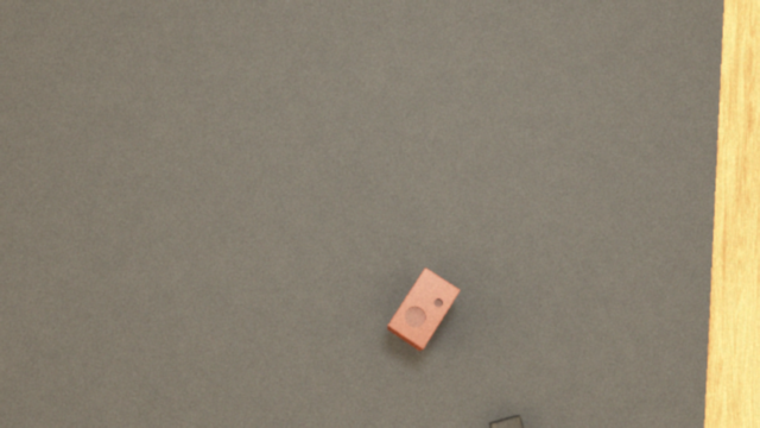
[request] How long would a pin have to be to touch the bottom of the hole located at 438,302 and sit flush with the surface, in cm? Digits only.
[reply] 0.7
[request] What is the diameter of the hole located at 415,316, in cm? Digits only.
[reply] 1.9
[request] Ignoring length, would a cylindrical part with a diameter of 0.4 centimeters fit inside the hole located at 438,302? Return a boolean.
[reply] True
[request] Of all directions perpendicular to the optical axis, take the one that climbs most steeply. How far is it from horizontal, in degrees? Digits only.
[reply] 14
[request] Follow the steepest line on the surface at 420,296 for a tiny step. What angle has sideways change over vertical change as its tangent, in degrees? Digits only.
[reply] 90
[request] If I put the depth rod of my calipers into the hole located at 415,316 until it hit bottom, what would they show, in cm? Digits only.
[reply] 0.5
